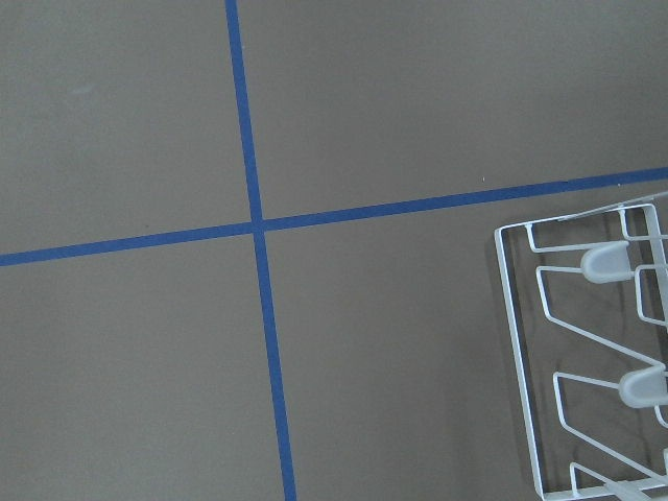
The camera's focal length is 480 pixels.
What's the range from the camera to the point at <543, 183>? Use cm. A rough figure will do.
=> The depth is 42 cm.
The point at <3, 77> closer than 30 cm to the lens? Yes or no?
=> no
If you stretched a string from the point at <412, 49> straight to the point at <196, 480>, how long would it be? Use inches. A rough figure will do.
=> 16 in
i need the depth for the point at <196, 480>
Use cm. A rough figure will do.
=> Depth: 41 cm.
